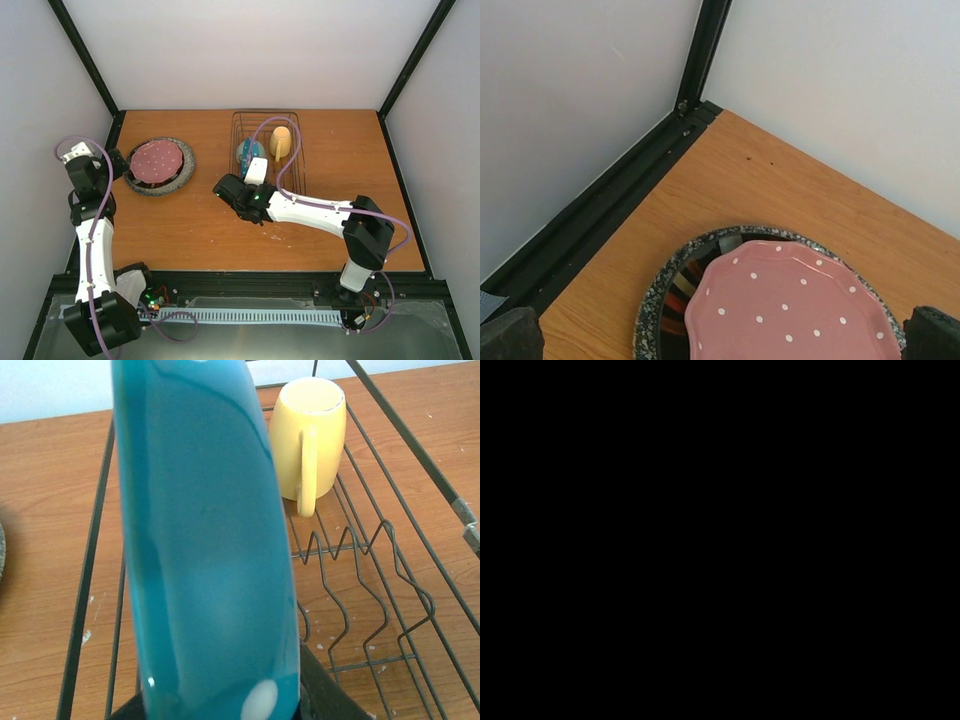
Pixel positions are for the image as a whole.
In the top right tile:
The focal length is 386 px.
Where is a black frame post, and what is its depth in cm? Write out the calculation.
Position in the image: (709, 31)
Endpoints: (696, 28), (720, 36)
Apparent span = sqrt((720 - 696)**2 + (36 - 28)**2) = 25 px
Actual span ~ 3.5 cm
Distance = focal length * actual span / apparent span = 386 * 3.5 / 25 = 54.0 cm
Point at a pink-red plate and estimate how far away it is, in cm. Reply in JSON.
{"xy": [798, 337], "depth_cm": 33.8}
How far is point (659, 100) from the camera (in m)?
0.546
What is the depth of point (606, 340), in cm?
32.4
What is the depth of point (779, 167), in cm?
53.9
